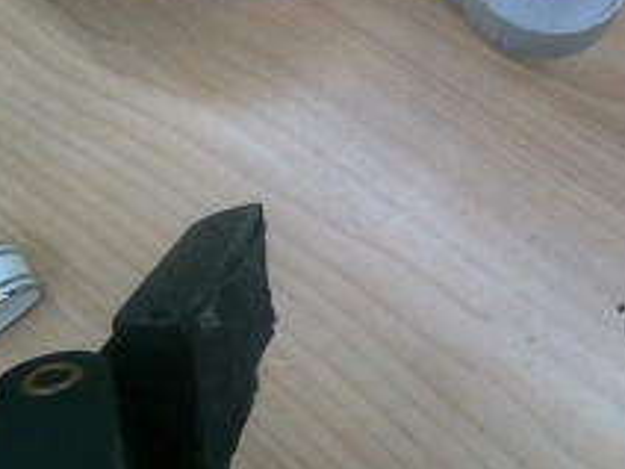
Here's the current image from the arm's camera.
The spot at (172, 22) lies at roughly 22.7 centimeters from the camera.
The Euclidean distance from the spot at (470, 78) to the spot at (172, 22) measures 10.4 centimeters.
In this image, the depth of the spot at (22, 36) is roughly 23.0 centimeters.
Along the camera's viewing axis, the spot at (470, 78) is 21.2 centimeters out.
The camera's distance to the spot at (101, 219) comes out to 21.3 centimeters.
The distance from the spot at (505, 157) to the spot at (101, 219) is 13.1 centimeters.
